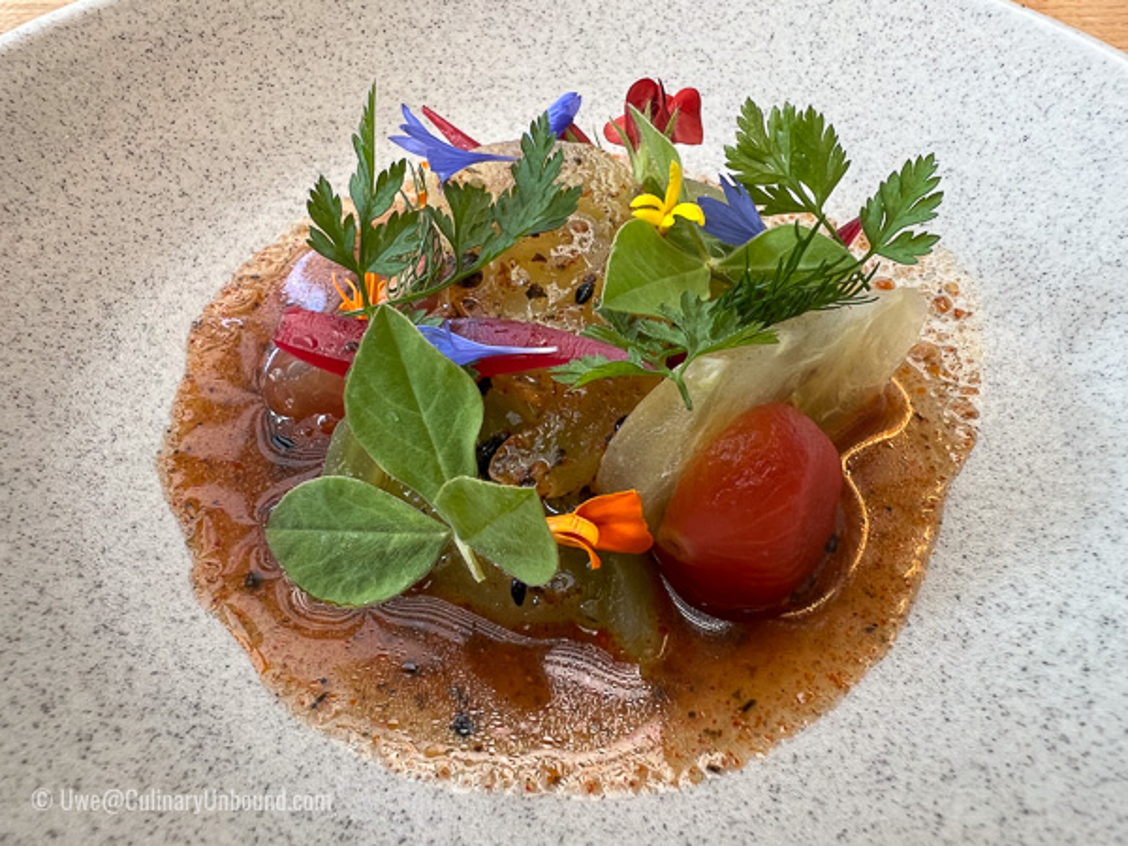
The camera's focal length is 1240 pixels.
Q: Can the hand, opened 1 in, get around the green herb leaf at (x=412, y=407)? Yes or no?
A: Yes
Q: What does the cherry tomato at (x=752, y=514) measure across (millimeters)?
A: 28
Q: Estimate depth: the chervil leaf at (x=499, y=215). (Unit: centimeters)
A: 16
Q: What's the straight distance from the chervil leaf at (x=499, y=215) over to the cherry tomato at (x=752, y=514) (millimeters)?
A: 50
